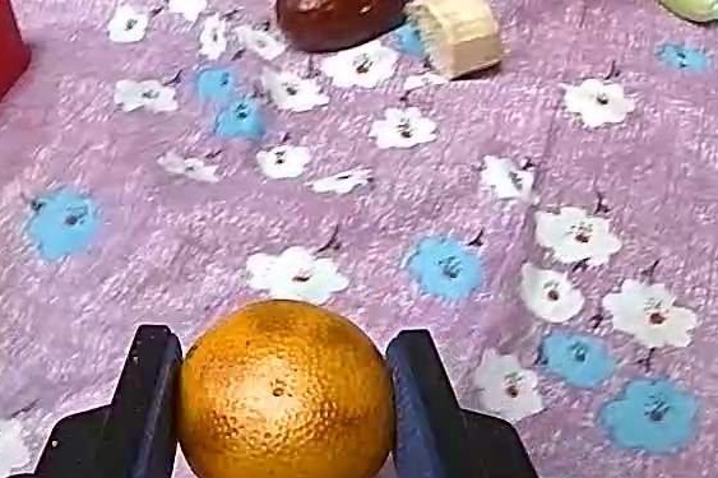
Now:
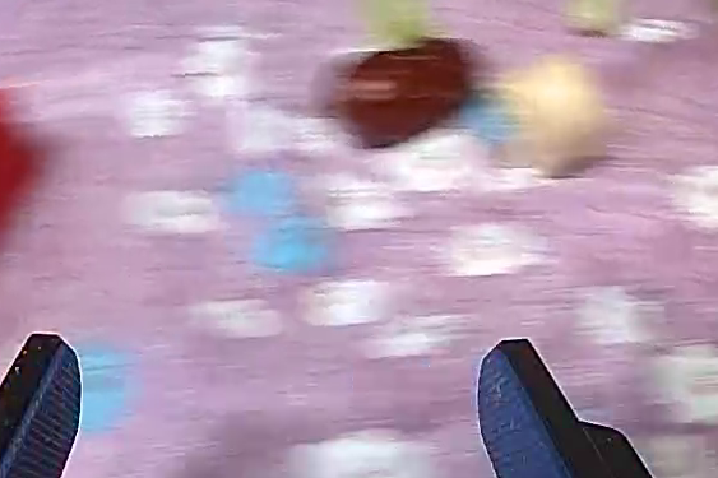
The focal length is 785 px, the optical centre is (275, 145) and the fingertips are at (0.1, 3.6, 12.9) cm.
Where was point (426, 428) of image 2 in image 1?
[341, 248]
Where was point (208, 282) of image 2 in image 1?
[166, 145]
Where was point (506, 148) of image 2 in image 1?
[423, 58]
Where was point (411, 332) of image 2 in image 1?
[335, 181]
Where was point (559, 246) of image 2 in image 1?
[460, 129]
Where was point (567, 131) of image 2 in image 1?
[475, 47]
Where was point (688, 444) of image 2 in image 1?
[564, 276]
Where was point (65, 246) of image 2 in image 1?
[45, 120]
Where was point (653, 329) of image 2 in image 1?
[536, 192]
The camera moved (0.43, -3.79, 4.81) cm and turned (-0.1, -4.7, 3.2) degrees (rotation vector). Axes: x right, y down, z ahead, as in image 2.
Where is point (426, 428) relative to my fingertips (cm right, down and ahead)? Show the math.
Same point in image 1: (341, 248)
Lens distortion: too large to triangulate
Depth by eye: about 17.3 cm
Right of the camera: about 3.5 cm
Down from the camera: about 6.6 cm
Offset = (right, down, depth) - fingertips = (3.5, 6.6, 17.3) - (0.1, 3.6, 12.9) = (3.4, 3.0, 4.4) cm
Would closing now pinch that exact spot? no
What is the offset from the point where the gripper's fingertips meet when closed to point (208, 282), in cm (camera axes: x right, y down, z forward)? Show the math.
Same point in image 1: (166, 145)
Lens distortion: small
Without the rotation = (166, 145) rotated by (0.1, 4.7, -3.2) degrees = (231, 148)
Disparity in y = 148 - 282 = -134 px
Pixels from centre = 148 - 145 = 3 px
Depth = (focal length * move down - pixels from centre * move ahead) / disparity = (785 * (-3.79) - 3 * 4.81) / (-134) = (-2975.15 - 14.43) / (-134) = -2989.58 / (-134) = 22.3 cm
Right of the camera = (x - centre x) * depth / focal length = (208 - 275) * 22.3 / 785 = -1.9 cm
Down from the camera = (y - centre y) * depth / focal length = (282 - 145) * 22.3 / 785 = 3.9 cm
Offset = (right, down, depth) - fingertips = (-1.9, 3.9, 22.3) - (0.1, 3.6, 12.9) = (-2.0, 0.3, 9.4) cm
Would closing now pinch that exact spot? no
